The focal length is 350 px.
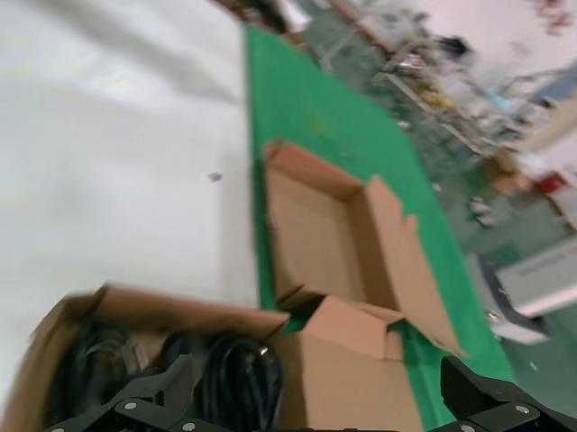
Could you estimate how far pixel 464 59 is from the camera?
167.91 inches

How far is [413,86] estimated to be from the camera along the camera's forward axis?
467.3 centimetres

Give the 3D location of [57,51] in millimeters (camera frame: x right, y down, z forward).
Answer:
(-286, -204, 428)

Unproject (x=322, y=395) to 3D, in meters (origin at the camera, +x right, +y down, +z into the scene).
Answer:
(0.031, 0.174, 0.344)

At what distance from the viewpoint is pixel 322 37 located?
3.913 meters

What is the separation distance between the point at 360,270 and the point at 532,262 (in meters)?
2.192

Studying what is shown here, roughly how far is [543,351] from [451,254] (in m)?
2.859

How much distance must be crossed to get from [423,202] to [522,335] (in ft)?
6.467

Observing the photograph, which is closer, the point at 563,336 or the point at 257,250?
the point at 257,250

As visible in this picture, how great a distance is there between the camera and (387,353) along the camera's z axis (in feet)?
1.576

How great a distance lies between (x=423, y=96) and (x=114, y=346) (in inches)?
191.52

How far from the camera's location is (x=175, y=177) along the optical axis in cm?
43.2

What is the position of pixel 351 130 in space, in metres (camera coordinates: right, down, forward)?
(0.145, -0.209, 0.844)

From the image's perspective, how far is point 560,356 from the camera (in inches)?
118.18

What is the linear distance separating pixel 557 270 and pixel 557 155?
464.3 centimetres

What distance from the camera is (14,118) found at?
345mm

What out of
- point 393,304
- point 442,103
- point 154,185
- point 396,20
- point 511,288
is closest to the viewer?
point 154,185

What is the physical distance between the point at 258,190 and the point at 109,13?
358 millimetres

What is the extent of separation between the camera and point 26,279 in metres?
0.275

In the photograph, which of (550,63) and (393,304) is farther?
(550,63)

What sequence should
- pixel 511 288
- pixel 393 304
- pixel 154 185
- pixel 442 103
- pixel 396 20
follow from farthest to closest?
pixel 442 103 > pixel 396 20 > pixel 511 288 > pixel 393 304 > pixel 154 185

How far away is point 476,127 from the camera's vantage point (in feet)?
16.800

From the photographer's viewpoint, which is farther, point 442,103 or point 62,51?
point 442,103
